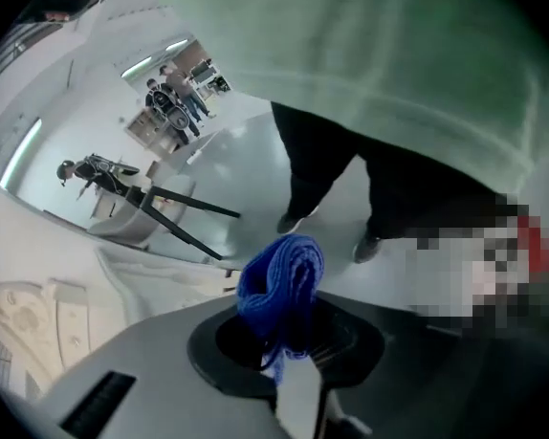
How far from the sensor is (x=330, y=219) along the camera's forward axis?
33.85 inches

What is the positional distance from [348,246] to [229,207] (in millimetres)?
955

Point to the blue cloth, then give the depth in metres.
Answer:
[282,285], 0.076 metres

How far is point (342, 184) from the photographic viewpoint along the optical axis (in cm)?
92.1

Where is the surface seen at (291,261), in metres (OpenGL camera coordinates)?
(0.010, -0.025, -0.082)

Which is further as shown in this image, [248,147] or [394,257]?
[248,147]

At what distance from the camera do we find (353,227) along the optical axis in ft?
2.596

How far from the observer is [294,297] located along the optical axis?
0.263 ft

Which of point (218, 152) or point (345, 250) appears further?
point (218, 152)

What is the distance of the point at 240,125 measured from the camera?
1828mm

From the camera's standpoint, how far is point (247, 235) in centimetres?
101.5

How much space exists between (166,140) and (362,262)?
408.3 cm

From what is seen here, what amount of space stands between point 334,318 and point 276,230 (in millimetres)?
885

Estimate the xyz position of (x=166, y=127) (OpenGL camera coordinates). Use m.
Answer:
(-2.427, 2.047, -2.501)

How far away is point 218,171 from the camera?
148.7 cm

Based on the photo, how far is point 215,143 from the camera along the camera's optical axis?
184.9 cm

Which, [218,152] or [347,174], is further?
[218,152]

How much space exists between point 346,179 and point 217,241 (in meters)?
1.069
